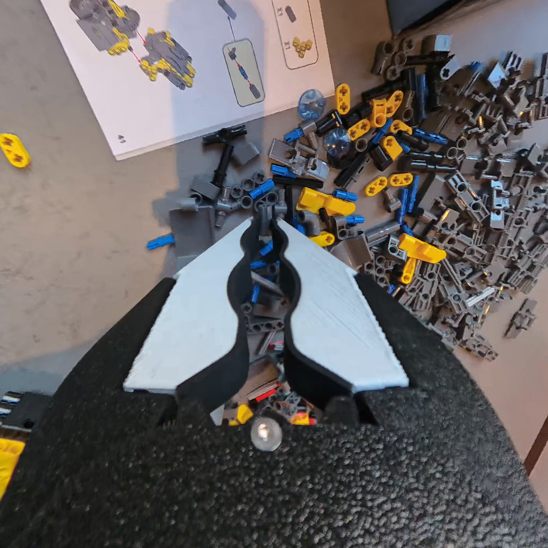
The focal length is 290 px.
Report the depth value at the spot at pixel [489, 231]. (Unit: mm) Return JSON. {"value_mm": 207}
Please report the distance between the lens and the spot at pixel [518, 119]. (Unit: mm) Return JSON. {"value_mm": 182}
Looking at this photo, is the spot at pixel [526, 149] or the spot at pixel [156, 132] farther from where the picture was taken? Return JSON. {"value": "spot at pixel [526, 149]"}
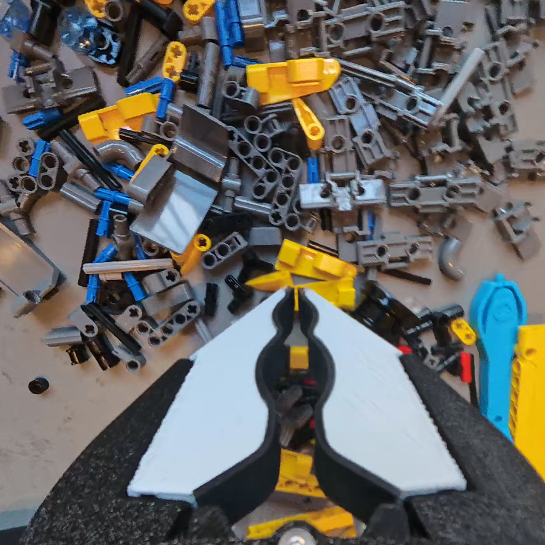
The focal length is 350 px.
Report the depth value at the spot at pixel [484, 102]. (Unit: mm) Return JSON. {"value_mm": 155}
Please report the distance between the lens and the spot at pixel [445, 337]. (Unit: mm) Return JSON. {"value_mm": 168}
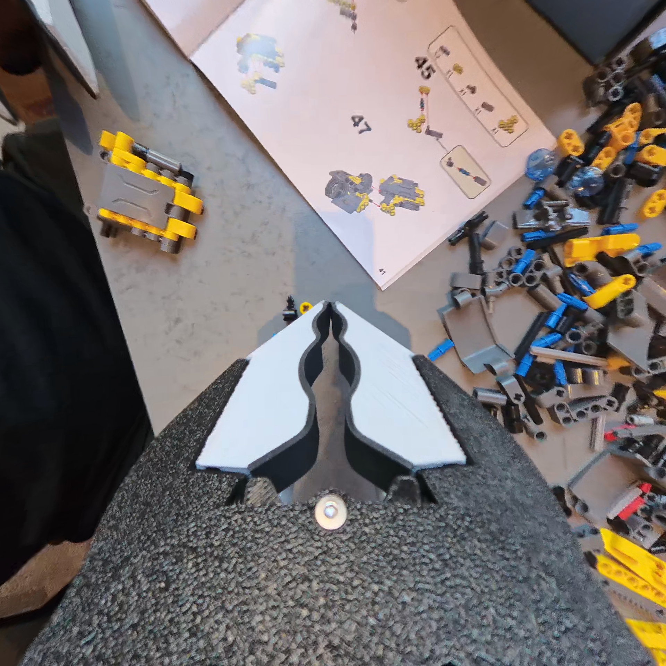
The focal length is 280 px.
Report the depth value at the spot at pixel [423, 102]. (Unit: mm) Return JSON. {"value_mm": 159}
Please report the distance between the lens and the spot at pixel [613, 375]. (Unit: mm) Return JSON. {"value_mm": 159}
